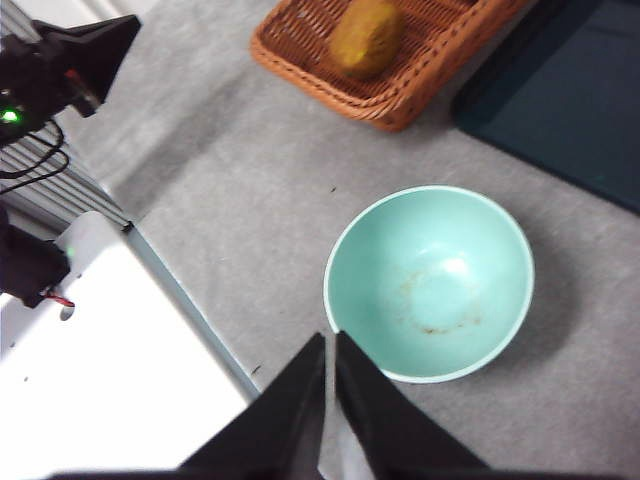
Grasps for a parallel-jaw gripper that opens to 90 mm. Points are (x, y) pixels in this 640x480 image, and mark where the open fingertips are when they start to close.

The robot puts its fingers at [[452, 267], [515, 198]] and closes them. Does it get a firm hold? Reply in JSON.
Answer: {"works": true}

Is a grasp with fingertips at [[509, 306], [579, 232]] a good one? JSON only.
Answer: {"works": false, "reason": "slips"}

